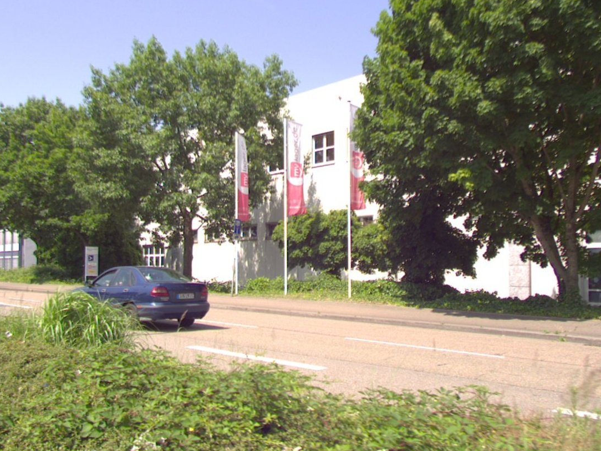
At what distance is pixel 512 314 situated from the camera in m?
15.7

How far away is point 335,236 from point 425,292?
5332 millimetres

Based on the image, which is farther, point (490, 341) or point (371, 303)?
point (371, 303)

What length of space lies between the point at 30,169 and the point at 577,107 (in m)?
33.3

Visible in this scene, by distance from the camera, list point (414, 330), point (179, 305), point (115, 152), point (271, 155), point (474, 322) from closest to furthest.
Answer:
point (179, 305) < point (414, 330) < point (474, 322) < point (115, 152) < point (271, 155)

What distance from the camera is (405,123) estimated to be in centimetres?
1401

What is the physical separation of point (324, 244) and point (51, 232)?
1321 inches

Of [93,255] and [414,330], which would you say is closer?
[414,330]

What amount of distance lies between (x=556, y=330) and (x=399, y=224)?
8985 millimetres

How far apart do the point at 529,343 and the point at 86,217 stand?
97.5ft

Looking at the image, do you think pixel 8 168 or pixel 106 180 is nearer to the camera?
pixel 106 180

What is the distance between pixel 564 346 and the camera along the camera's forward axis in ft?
34.8

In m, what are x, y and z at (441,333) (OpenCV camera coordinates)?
(3.22, 2.40, 12.72)

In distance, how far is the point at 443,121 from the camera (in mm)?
13594

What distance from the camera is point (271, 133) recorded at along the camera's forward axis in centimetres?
3451

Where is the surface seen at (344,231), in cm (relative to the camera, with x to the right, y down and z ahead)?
(193, 26, 2440)

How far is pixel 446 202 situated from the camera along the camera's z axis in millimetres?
20453

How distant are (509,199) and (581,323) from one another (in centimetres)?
545

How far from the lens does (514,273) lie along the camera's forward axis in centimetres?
2670

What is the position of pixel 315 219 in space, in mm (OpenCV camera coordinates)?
(662, -235, 24920)

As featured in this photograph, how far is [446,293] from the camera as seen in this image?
21700 mm

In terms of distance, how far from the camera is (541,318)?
47.9 feet

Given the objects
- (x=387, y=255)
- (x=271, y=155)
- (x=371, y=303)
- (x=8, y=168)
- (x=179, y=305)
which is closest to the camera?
(x=179, y=305)
